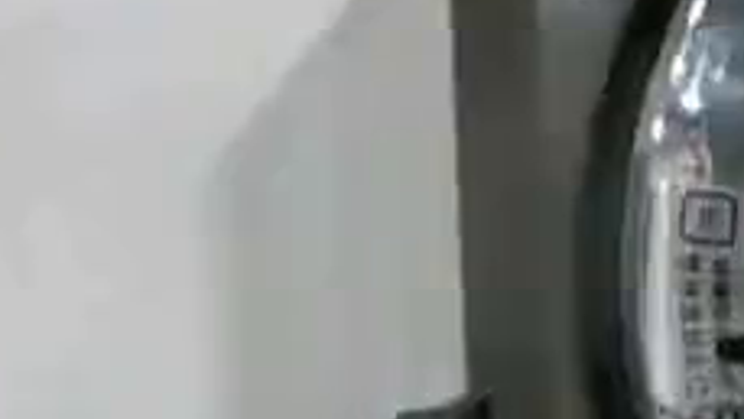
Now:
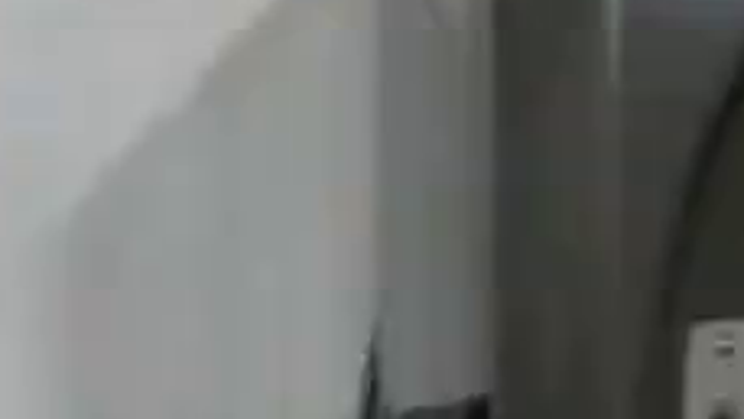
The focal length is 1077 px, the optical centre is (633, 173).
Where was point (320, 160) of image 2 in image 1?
[431, 95]
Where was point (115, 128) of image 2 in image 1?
[256, 73]
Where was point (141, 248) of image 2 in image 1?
[282, 176]
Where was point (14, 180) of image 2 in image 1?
[177, 121]
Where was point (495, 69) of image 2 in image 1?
out of view
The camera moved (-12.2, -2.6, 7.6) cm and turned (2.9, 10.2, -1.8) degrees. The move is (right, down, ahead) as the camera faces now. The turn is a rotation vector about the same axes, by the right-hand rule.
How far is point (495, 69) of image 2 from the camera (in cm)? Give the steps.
Same point in image 1: out of view, so can't triangulate
Depth by eye: about 42.7 cm
